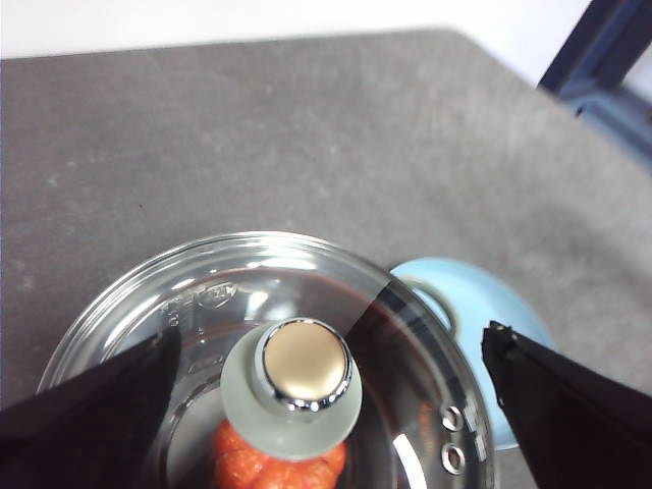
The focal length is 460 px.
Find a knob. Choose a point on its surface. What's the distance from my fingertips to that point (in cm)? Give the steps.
Where the fingertips would meet: at (333, 338), depth ~ 13.3 cm
Knob: at (303, 361), depth ~ 21.4 cm
Forward = object depth - fingertip depth = 21.4 - 13.3 = 8.1 cm
Right of the fingertips ~ -1.4 cm
Down from the fingertips ~ 2.7 cm
Distance = sqrt(forward**2 + right**2 + down**2) = sqrt(8.1**2 + (-1.4)**2 + 2.7**2) = 8.7 cm
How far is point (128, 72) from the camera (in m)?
0.623
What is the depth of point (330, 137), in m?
0.658
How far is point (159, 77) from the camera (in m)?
0.634
